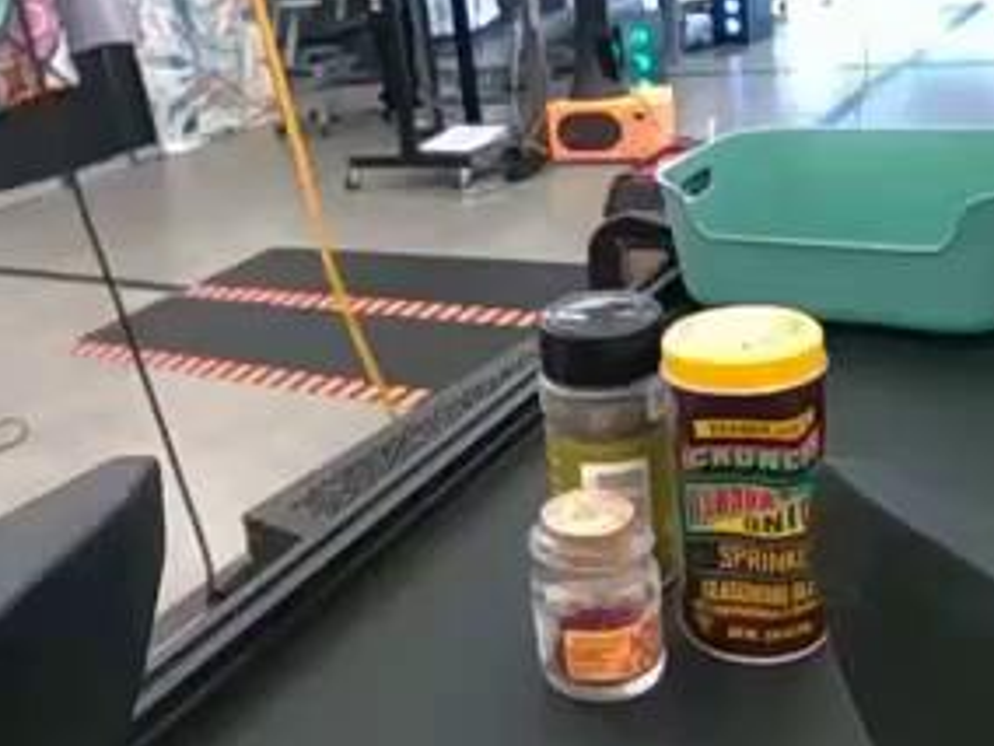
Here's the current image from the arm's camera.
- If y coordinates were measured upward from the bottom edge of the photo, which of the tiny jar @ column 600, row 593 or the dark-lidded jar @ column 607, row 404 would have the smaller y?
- The tiny jar.
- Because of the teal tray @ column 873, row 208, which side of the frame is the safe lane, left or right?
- Left.
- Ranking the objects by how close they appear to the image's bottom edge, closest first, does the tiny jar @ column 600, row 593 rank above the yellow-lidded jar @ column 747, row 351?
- Yes.
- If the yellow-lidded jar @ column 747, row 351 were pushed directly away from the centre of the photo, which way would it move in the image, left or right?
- Right.
